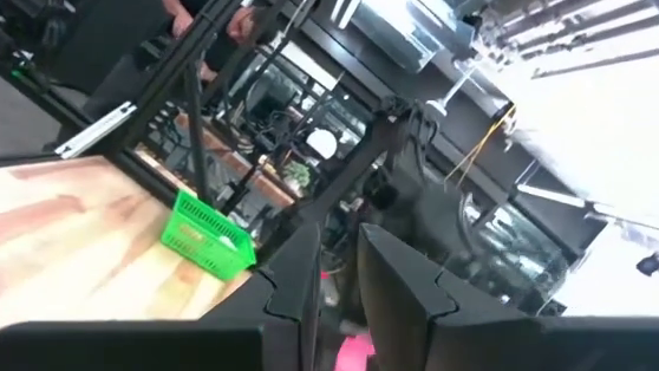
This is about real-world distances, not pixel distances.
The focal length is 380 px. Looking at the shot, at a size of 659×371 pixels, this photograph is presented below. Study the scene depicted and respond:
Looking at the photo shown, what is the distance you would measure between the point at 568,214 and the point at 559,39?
239.3 centimetres

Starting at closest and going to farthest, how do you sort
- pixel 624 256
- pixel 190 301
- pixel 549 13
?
pixel 190 301
pixel 549 13
pixel 624 256

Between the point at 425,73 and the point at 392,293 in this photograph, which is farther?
the point at 425,73

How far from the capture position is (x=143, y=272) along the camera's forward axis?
1.527ft

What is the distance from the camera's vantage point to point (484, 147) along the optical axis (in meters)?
4.822

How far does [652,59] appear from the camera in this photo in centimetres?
281.4

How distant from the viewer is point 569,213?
4805mm

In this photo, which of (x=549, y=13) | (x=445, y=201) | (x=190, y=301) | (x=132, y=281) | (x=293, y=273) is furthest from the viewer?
(x=549, y=13)

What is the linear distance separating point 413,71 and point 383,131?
417.4 cm

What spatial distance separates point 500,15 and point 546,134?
1.499 metres

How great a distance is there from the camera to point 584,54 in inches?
127.53

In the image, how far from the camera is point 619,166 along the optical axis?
374.8 centimetres

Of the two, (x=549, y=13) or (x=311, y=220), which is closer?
(x=311, y=220)

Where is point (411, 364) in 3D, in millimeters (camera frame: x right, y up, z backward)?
(15, -32, -70)

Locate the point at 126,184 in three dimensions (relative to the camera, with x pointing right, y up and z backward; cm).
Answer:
(-35.0, 0.1, -64.4)

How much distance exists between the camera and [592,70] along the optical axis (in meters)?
3.281

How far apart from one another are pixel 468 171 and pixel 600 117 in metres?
1.558

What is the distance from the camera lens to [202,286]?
54.2cm

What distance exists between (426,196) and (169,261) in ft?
1.218

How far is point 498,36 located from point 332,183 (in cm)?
376.0

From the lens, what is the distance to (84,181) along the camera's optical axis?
54.3 cm

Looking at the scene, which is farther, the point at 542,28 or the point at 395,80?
the point at 395,80

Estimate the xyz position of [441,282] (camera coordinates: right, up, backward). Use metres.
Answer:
(0.020, -0.018, -0.072)
